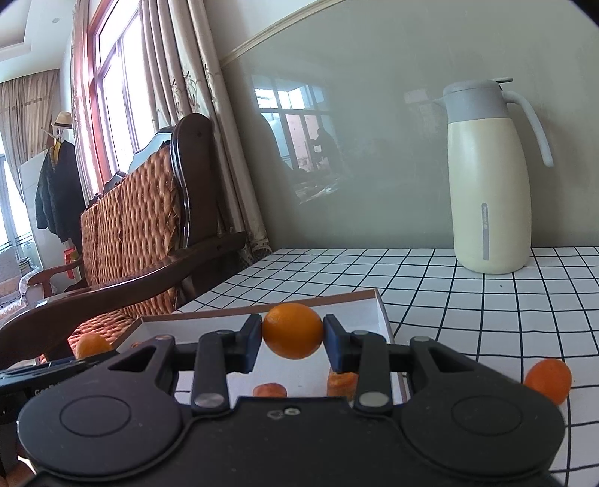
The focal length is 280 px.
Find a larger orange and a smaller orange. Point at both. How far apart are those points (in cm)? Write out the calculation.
Larger orange: at (292, 327), depth ≈ 12.5 cm
Smaller orange: at (90, 344), depth ≈ 18.1 cm
Difference in the image plane ≈ 17.5 cm
Depth difference = 18.1 − 12.5 = 5.6 cm
Total distance = √(difference in the image plane² + depth difference²) = √(17.5² + 5.6²) = 18.4 cm
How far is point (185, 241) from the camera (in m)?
0.628
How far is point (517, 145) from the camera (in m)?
0.262
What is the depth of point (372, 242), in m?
0.575
